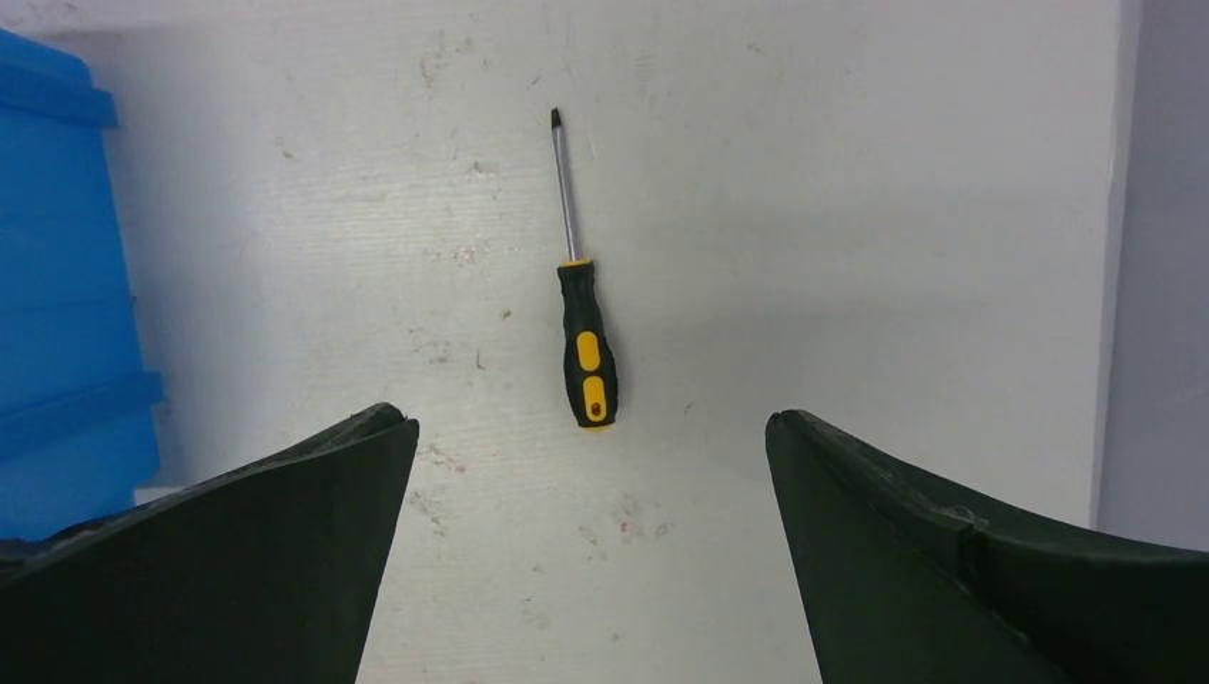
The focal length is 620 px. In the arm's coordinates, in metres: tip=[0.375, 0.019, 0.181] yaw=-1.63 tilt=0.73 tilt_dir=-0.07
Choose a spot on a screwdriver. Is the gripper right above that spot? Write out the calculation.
Screwdriver: pixel (589, 369)
Going straight down, the gripper lands at: (589, 333)
Offset right in the picture ≈ 0.000 m
Offset up in the picture ≈ -0.017 m
Picture right, in the arm's axes = (cos(yaw), sin(yaw)) = (cos(-1.63), sin(-1.63)) = (-0.059, -0.998)
Picture up, in the arm's axes = (-sin(yaw), cos(yaw)) = (0.998, -0.059)
Move = offset right · picture right + offset up · picture up = 0.000 · (-0.059, -0.998) + (-0.017) · (0.998, -0.059) = (-0.017, 0.001) m
Goal = tip + move = (0.375, 0.019) + (-0.017, 0.001) = (0.358, 0.020) m
Distance to move = √((-0.017)² + 0.001²) = 0.017 m
Lined up (within 0.02 m)? 0.017 < 0.02, so yes
